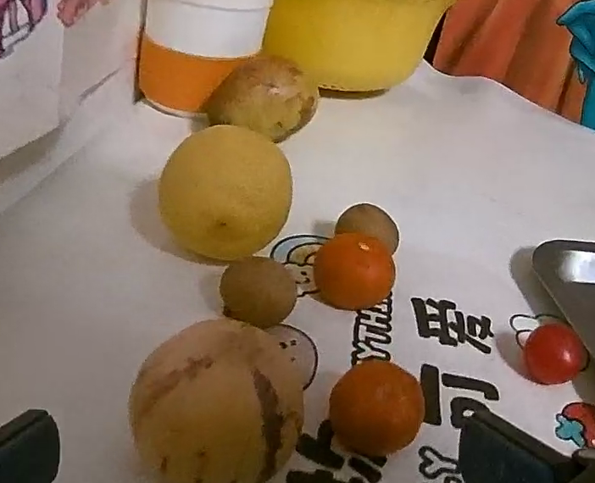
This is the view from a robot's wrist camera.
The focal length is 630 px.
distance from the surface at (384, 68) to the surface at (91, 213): 27.7 cm
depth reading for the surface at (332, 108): 46.4 cm
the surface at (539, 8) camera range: 78.8 cm
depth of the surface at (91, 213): 27.4 cm
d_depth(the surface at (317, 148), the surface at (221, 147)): 14.7 cm
